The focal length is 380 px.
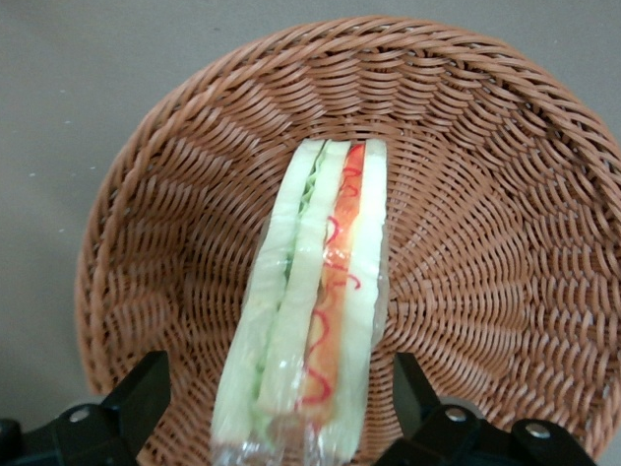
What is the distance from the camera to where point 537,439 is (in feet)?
0.300

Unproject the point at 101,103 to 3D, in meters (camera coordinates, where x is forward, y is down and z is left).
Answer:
(0.224, -0.076, 0.123)

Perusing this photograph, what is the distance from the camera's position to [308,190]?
0.179m

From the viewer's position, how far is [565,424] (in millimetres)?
210

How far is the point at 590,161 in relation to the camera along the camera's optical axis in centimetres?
17.9

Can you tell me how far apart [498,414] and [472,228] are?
119 mm

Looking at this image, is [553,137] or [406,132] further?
[406,132]

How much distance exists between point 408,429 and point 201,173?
15.7 centimetres

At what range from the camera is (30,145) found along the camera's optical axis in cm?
22.6

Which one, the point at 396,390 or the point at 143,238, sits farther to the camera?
the point at 143,238

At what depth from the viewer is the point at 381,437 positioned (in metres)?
0.245

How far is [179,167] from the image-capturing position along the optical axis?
195mm

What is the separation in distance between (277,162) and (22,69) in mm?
156

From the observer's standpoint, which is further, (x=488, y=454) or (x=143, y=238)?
(x=143, y=238)

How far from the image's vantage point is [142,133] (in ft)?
0.578

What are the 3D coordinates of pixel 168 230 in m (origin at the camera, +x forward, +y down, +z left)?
(0.212, -0.002, 0.079)

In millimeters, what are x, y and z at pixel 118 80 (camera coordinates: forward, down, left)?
(223, -89, 112)

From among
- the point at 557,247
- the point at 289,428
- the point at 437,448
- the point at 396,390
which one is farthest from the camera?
the point at 557,247

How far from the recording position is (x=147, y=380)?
0.421ft

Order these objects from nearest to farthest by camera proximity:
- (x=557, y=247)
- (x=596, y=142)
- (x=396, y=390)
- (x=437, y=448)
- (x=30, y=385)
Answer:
(x=437, y=448) < (x=396, y=390) < (x=596, y=142) < (x=557, y=247) < (x=30, y=385)

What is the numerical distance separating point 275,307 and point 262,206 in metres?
0.097

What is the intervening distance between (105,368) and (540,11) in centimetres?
31.4

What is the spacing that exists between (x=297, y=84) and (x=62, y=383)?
0.785 feet
